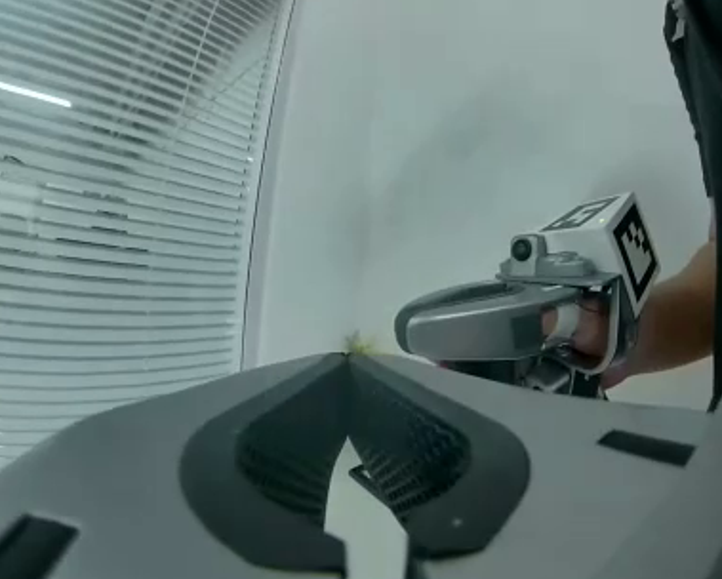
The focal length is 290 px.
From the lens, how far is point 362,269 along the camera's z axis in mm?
685

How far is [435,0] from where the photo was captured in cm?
49.4

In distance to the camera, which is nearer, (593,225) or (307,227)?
(593,225)

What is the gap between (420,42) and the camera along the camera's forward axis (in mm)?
539

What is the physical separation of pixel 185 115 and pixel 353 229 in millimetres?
420

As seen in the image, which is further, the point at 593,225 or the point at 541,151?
the point at 541,151

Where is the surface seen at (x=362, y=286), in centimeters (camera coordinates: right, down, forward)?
(0.5, -0.6, 68.8)

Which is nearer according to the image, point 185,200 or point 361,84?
point 185,200

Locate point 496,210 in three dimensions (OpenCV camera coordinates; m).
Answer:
(0.257, -0.140, 0.500)

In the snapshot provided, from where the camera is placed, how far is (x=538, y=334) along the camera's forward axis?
0.476ft

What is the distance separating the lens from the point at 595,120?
0.369 metres

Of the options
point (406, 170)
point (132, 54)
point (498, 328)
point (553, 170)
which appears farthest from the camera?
point (406, 170)

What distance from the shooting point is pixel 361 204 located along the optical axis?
2.161ft

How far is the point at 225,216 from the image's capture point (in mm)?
465

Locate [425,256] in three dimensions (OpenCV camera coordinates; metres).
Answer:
(0.135, -0.066, 0.590)

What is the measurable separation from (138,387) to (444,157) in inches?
27.82

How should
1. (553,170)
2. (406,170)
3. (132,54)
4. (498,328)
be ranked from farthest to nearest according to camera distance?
1. (406,170)
2. (553,170)
3. (132,54)
4. (498,328)

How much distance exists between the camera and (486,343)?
146mm

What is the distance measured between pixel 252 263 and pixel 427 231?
35.3cm

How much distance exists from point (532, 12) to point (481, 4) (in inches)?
5.26

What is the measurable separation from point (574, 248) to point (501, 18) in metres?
0.645

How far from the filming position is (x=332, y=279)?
627 millimetres

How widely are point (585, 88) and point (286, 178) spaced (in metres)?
0.602
